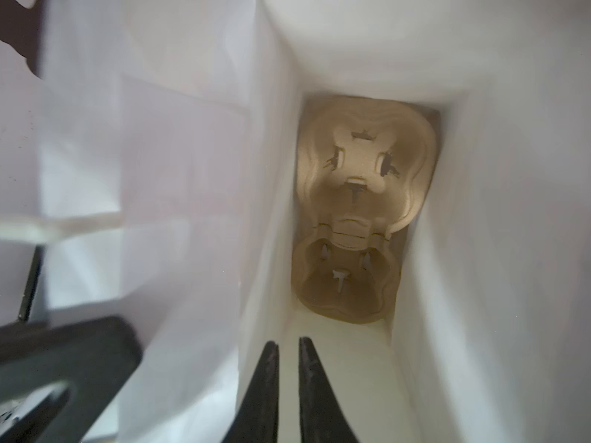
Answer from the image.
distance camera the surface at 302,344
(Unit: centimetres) The surface at 302,344 sits about 9.1 centimetres away.
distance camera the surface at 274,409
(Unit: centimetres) The surface at 274,409 sits about 6.5 centimetres away.
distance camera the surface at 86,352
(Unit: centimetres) The surface at 86,352 sits about 6.5 centimetres away.
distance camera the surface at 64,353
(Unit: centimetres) The surface at 64,353 sits about 6.1 centimetres away.
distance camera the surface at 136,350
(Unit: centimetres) The surface at 136,350 sits about 7.4 centimetres away.
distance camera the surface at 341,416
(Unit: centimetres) The surface at 341,416 sits about 6.3 centimetres away.
